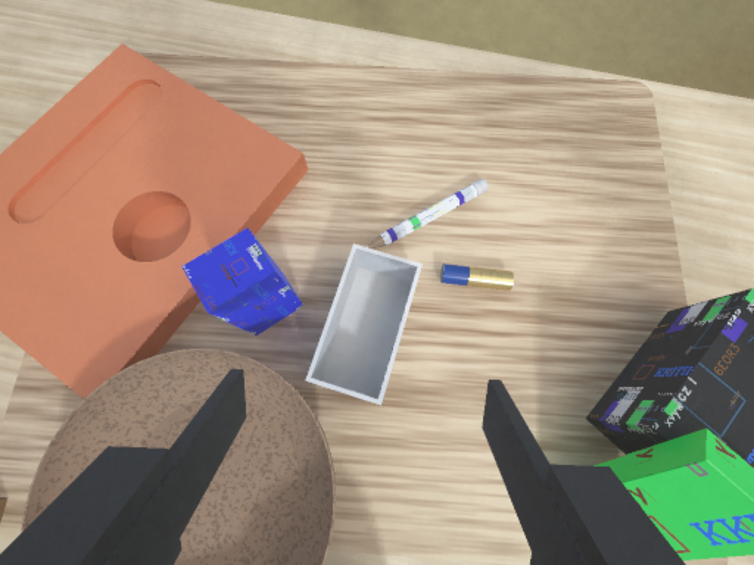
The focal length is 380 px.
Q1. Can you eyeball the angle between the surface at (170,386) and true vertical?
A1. 45°

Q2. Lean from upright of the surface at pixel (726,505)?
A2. 32°

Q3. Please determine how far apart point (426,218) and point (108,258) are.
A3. 23 cm

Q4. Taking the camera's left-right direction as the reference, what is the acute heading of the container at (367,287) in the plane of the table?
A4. 73°

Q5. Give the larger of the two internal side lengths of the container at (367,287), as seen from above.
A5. 8 cm

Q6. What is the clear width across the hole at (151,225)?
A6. 5 cm

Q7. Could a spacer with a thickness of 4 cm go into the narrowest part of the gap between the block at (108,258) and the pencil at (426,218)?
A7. yep

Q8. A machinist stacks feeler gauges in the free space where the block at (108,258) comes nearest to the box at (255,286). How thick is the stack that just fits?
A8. 2 cm

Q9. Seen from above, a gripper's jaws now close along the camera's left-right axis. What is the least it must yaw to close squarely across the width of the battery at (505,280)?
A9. 84°

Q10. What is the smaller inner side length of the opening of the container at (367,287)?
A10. 4 cm

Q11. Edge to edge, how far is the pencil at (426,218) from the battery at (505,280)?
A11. 3 cm

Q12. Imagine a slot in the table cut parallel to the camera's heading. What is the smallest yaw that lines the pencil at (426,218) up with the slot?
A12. 58°

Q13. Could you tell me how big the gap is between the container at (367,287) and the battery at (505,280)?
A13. 2 cm

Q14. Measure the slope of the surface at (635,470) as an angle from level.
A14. 89°

